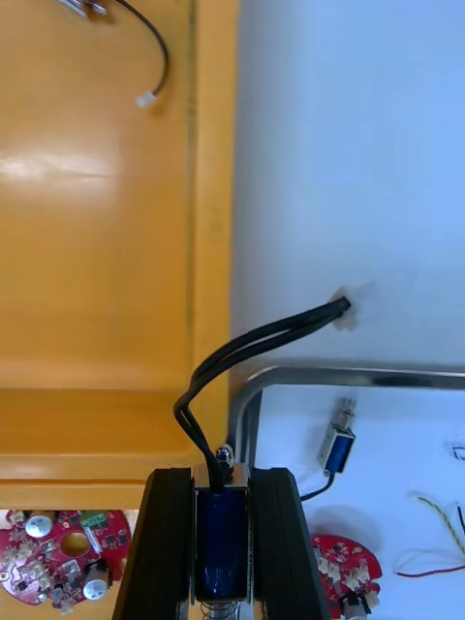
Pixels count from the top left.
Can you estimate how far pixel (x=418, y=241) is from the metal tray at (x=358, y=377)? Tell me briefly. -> I'd say 9.5 cm.
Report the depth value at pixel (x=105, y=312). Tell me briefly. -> About 24.1 cm from the camera.
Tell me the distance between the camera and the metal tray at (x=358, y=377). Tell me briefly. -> About 23.7 cm from the camera.
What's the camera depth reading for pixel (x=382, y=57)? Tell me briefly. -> 22.1 cm, roughly.
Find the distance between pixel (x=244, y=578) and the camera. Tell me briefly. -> 9.1 cm, roughly.
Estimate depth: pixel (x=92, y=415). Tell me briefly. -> That's 22.5 cm.
